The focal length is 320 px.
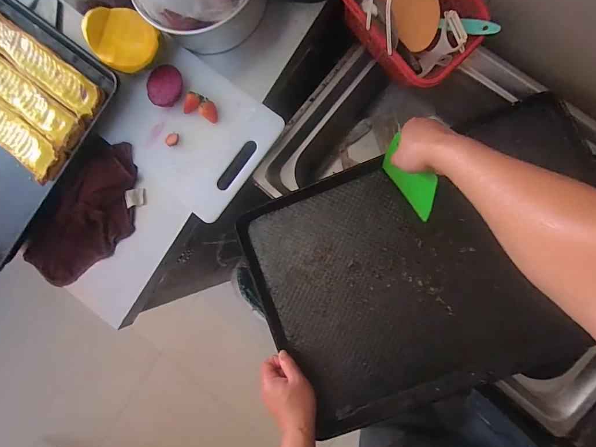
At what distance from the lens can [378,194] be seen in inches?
22.79

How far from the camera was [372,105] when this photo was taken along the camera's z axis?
744 mm

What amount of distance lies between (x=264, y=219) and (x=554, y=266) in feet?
1.383

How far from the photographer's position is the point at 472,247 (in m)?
0.551

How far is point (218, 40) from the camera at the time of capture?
542 millimetres

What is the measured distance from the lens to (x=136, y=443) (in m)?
1.490

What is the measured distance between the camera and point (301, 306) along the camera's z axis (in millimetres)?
566

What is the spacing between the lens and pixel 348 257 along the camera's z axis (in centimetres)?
57.4

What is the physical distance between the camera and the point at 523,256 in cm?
30.5

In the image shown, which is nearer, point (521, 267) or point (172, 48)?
point (521, 267)

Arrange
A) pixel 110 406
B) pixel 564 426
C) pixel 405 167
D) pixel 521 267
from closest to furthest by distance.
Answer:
1. pixel 521 267
2. pixel 405 167
3. pixel 564 426
4. pixel 110 406

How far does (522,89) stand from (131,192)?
2.294 ft

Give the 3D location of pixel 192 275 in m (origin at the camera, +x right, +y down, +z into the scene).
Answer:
(-0.228, 0.112, 0.697)

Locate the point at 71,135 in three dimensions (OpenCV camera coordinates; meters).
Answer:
(-0.363, -0.141, 0.517)

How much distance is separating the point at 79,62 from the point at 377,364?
730mm

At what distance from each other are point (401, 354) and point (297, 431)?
211mm

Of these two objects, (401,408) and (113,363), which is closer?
(401,408)

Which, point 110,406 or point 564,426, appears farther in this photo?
point 110,406

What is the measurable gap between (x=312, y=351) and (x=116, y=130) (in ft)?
1.662

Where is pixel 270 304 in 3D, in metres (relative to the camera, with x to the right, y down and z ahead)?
(-0.049, 0.143, 0.572)

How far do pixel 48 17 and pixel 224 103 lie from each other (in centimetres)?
38.8

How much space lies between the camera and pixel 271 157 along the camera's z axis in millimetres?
610

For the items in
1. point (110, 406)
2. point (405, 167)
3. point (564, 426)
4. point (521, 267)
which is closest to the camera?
point (521, 267)
